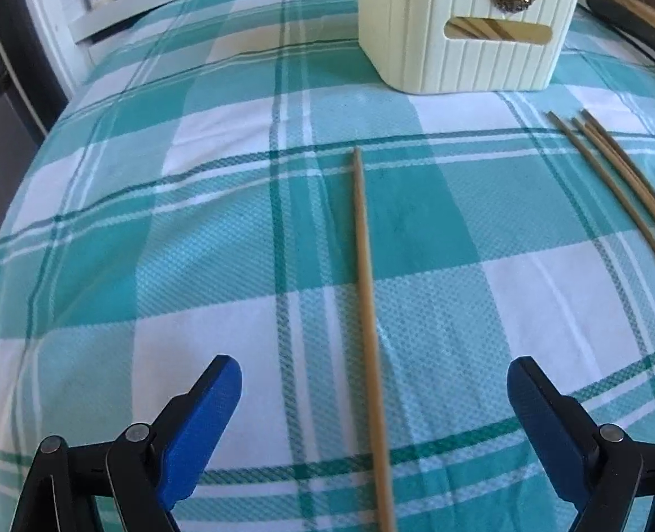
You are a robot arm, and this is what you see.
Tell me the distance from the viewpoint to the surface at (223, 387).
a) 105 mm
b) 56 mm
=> a
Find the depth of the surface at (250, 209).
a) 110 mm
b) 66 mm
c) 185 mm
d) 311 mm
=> c
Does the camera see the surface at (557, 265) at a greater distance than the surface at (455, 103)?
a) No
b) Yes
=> a
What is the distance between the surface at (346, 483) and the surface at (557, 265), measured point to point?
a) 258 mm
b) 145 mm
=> b
